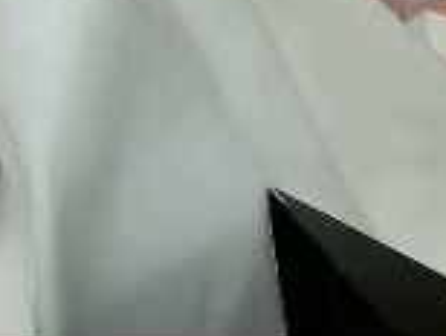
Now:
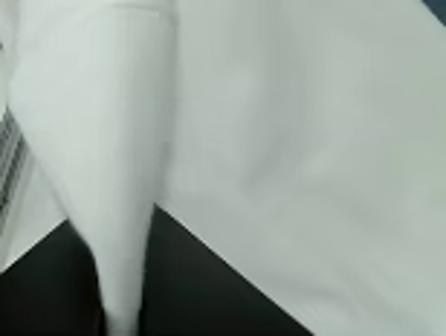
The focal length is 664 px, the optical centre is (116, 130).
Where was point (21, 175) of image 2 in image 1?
[0, 172]
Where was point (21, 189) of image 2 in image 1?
[1, 185]
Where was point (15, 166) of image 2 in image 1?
out of view
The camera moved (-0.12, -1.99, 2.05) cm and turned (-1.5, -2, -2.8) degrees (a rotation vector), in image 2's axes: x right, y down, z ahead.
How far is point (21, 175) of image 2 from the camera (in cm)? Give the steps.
Same point in image 1: (0, 172)
Lens distortion: small
With the camera's turn undone = (0, 172) rotated by (1.5, 2, 2.8) degrees = (22, 149)
Disparity in y = 149 - 175 = -26 px
Pixels from centre = 149 - 130 = 19 px
Depth = (focal length * move down - pixels from centre * move ahead) / disparity = (664 * (-1.99) - 19 * 2.05) / (-26) = (-1321.36 - 38.95) / (-26) = -1360.31 / (-26) = 52.3 cm
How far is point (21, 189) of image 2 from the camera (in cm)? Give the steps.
Same point in image 1: (1, 185)
Lens distortion: small
With the camera's turn undone = (1, 185) rotated by (1.5, 2, 2.8) degrees = (23, 162)
Disparity in y = 162 - 189 = -27 px
Pixels from centre = 162 - 130 = 32 px
Depth = (focal length * move down - pixels from centre * move ahead) / disparity = (664 * (-1.99) - 32 * 2.05) / (-27) = (-1321.36 - 65.6) / (-27) = -1386.96 / (-27) = 51.4 cm
